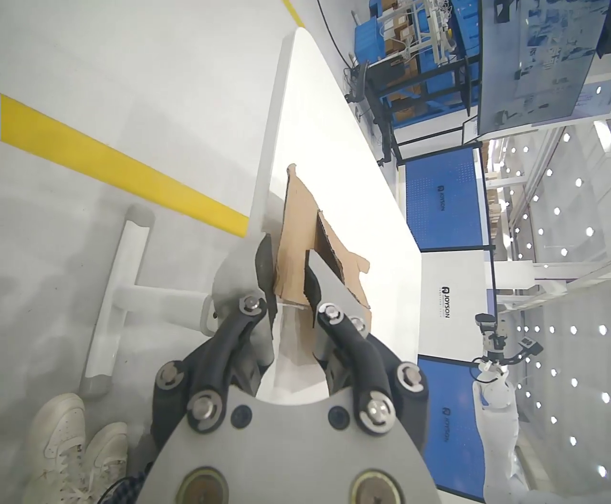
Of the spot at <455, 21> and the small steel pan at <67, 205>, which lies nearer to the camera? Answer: Not in frame.
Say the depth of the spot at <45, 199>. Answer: 47.2 centimetres.
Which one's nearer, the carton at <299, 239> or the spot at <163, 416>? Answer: The spot at <163, 416>.
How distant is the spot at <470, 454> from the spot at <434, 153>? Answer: 405.6 centimetres.
